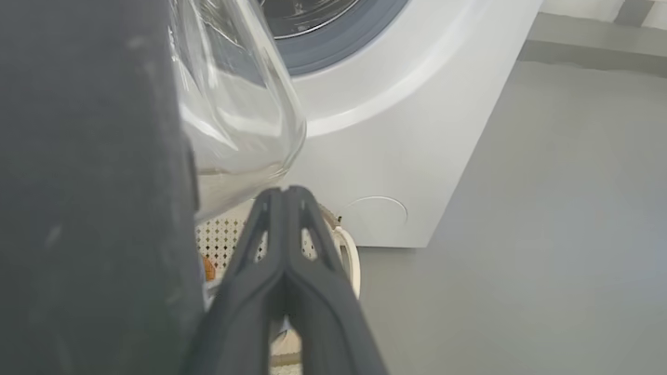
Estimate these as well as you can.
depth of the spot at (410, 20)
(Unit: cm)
47.7 cm.

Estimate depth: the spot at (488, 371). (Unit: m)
The spot at (488, 371) sits about 0.644 m away.

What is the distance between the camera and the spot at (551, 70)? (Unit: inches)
The camera is 53.9 in from the spot at (551, 70).

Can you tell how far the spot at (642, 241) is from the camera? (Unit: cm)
87.9 cm.

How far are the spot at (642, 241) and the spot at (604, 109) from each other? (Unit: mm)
My estimate is 493 mm.

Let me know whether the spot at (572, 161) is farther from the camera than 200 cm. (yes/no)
No

